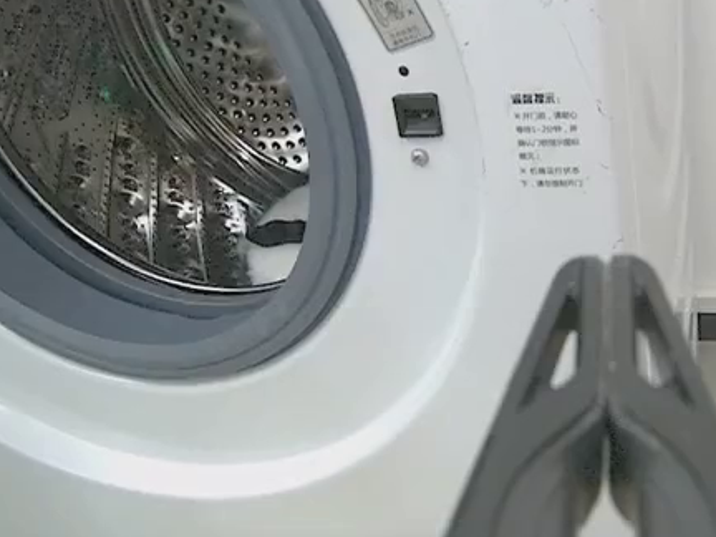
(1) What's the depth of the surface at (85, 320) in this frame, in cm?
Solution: It's roughly 60.3 cm from the lens.
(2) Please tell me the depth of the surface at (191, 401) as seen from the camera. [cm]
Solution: About 58.0 cm.
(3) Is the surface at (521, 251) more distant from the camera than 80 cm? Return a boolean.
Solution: False
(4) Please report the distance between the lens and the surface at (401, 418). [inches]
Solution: 19.2 in.
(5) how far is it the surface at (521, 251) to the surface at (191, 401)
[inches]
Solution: Roughly 10.8 in in a straight line.
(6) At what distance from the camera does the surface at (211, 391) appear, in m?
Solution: The depth is 0.568 m.
